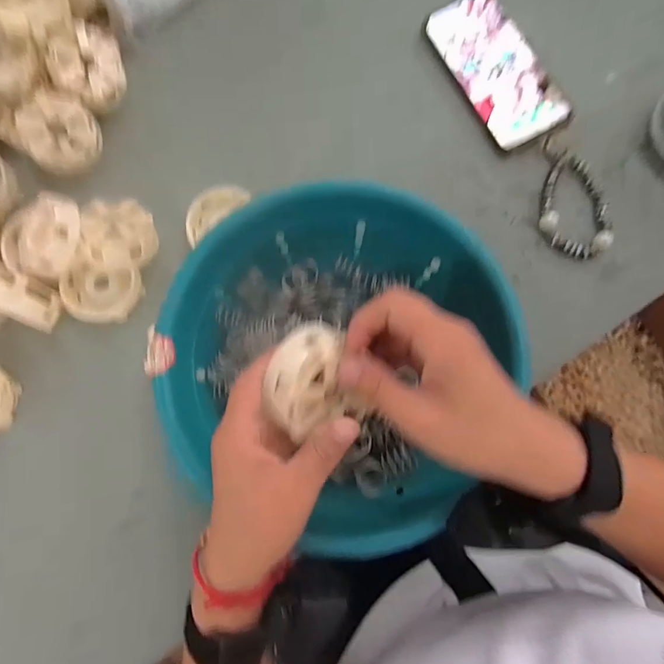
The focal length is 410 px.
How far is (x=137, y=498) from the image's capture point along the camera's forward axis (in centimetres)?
38.2

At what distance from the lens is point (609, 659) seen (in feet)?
0.724

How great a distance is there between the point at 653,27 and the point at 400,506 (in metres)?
0.505

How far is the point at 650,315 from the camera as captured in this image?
3.206ft

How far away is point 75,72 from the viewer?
36.4 cm

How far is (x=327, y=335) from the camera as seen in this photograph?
23.6 cm

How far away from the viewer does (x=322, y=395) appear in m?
0.235

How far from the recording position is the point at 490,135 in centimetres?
40.7

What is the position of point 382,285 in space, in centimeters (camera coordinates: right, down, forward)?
(4.4, -4.2, 36.3)

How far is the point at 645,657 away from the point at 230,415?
246 mm

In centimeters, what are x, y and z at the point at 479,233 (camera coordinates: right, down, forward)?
(14.2, -9.6, 40.1)

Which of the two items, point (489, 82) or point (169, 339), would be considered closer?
point (169, 339)

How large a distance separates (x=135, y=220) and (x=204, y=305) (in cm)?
10.7

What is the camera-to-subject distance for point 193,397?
31.0 cm

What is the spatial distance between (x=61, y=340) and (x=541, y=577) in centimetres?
47.9

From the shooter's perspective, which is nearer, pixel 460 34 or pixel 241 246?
pixel 241 246

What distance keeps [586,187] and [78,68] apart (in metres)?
0.493

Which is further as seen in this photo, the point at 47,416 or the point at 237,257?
the point at 47,416

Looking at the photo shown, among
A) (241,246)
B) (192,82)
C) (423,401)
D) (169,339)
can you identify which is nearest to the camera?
(423,401)

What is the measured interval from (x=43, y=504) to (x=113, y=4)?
500 millimetres

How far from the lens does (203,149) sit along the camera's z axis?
0.469 m

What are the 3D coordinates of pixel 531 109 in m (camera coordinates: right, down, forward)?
(0.191, -0.215, 0.397)

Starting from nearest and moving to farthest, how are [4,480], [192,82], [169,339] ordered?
1. [169,339]
2. [4,480]
3. [192,82]
